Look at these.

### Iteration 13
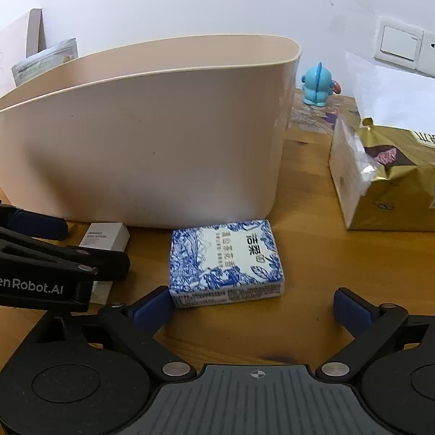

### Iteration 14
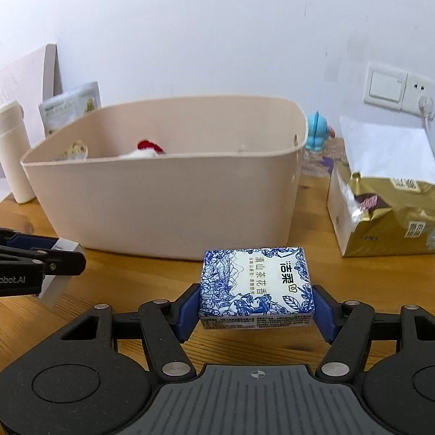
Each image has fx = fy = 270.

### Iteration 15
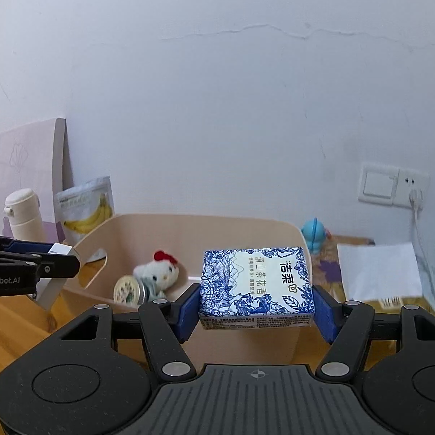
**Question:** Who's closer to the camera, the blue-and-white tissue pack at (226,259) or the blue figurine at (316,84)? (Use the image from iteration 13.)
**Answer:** the blue-and-white tissue pack

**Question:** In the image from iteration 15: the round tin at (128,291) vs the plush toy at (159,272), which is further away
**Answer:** the plush toy

